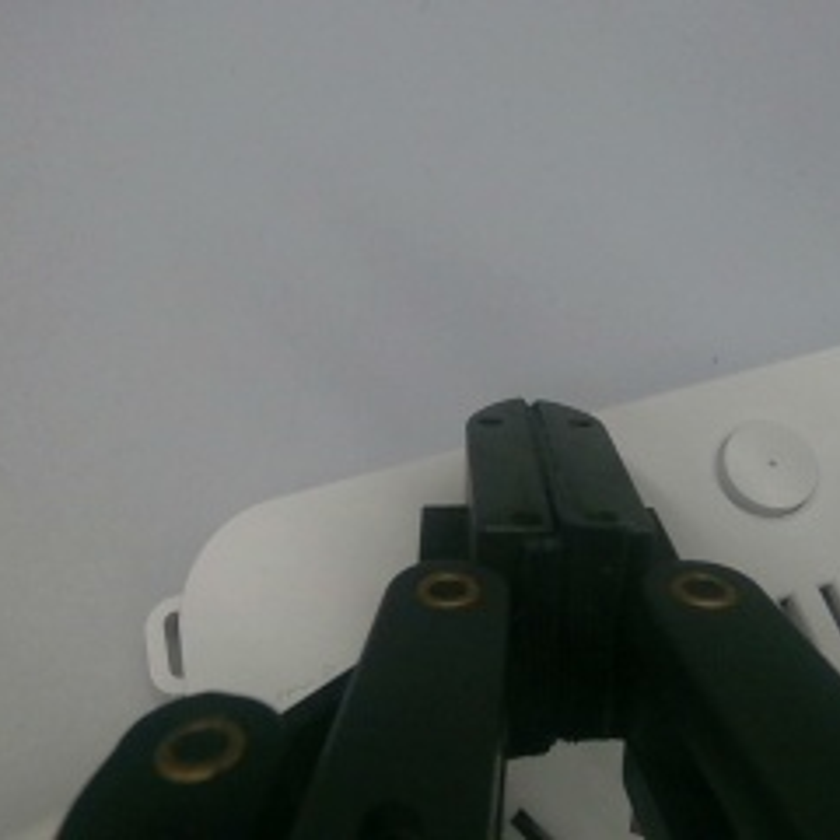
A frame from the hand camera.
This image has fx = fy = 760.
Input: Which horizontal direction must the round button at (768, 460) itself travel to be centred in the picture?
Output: left
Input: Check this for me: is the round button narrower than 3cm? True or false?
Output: True
